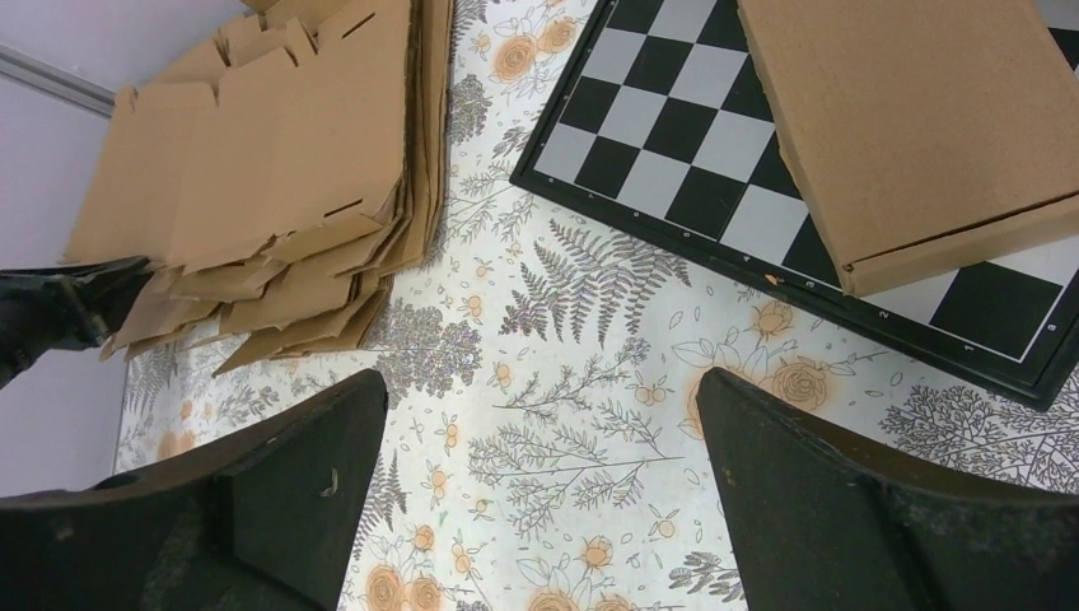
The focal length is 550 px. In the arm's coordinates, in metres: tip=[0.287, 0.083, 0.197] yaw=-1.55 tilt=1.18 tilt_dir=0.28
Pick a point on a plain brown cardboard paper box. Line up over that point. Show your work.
Plain brown cardboard paper box: pixel (923, 88)
Spot straight below the gripper: (726, 411)
Gap right in the image ≈ 0.108 m
Gap up in the image ≈ 0.122 m
Image right, in the arm's axes = (cos(yaw), sin(yaw)) = (cos(-1.55), sin(-1.55)) = (0.021, -1.000)
Image up, in the arm's axes = (-sin(yaw), cos(yaw)) = (1.000, 0.021)
Move = gap right × image right + gap up × image up = 0.108 × (0.021, -1.000) + 0.122 × (1.000, 0.021) = (0.124, -0.105) m
New position = tip + move = (0.287, 0.083) + (0.124, -0.105) = (0.411, -0.022) m
Length of the move = √(0.124² + (-0.105)²) = 0.162 m
Already lined up (within 0.02 m)? 0.162 ≥ 0.02, so no
